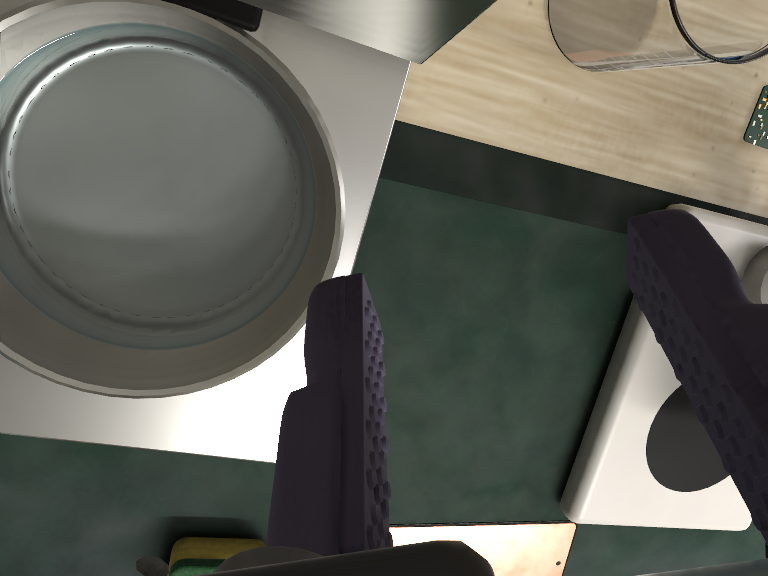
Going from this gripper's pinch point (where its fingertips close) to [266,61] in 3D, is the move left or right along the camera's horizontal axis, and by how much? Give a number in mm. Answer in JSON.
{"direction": "left", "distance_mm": 32}

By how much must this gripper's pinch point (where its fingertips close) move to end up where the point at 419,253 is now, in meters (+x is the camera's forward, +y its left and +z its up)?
(0.212, -0.022, 0.022)

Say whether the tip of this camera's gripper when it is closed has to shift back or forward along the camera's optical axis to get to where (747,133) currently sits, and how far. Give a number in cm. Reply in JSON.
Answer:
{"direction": "forward", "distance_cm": 24.1}

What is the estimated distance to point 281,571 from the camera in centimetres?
3.7

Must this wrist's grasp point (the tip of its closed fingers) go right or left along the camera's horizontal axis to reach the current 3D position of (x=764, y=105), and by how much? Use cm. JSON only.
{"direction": "right", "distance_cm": 23.2}

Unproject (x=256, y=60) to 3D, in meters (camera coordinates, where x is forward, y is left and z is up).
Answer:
(0.179, 0.039, 0.069)

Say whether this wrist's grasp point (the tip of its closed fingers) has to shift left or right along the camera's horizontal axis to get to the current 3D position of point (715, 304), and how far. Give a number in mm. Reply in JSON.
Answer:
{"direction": "right", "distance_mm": 51}

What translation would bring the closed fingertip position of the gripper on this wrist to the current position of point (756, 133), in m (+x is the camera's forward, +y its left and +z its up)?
(0.243, -0.230, 0.097)

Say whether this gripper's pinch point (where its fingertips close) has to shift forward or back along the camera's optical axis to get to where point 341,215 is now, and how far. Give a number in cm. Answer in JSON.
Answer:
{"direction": "forward", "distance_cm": 6.8}

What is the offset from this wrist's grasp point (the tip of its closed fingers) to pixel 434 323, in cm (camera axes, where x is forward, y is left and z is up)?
(22.7, -3.1, -1.8)

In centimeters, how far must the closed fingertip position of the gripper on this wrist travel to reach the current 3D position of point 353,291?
1.0

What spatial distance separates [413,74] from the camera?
30.1 centimetres

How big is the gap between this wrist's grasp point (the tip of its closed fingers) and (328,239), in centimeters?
8.1

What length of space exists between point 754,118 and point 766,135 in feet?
0.050

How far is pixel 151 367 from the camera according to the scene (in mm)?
203

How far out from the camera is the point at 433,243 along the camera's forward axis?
1.086 ft

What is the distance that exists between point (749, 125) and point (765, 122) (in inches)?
0.46

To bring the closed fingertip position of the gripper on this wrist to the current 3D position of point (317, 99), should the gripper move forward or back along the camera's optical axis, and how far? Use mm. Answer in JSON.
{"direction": "forward", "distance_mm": 58}

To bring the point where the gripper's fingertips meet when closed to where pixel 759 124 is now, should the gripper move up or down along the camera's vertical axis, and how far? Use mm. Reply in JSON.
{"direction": "up", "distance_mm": 102}

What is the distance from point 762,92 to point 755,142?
0.029m
